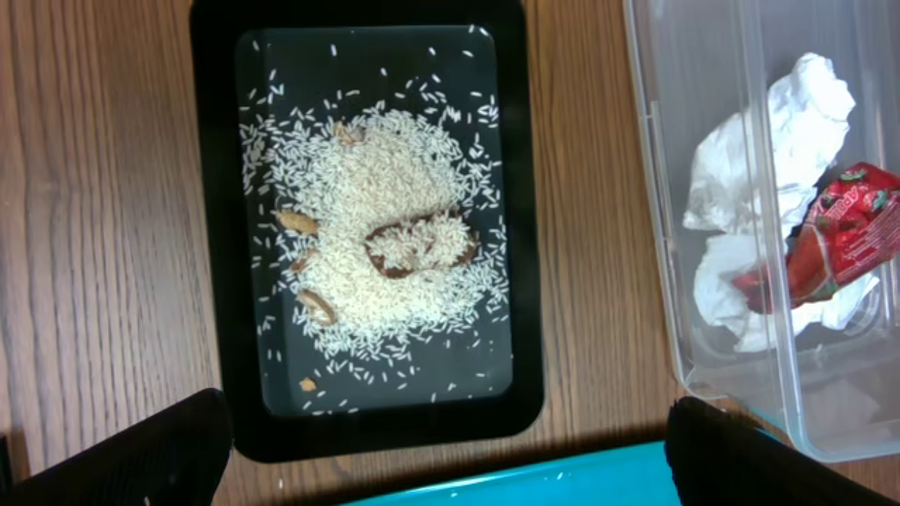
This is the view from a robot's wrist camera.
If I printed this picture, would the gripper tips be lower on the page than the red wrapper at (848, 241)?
Yes.
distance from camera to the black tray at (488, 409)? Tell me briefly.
31.3 cm from the camera.
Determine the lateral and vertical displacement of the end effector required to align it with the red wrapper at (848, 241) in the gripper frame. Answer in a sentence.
It's 26.5 cm right and 5.2 cm down.
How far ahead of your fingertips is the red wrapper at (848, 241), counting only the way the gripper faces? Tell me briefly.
Around 20.6 cm to go.
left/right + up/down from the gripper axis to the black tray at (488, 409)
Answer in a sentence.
It's 2.5 cm right and 16.0 cm down.
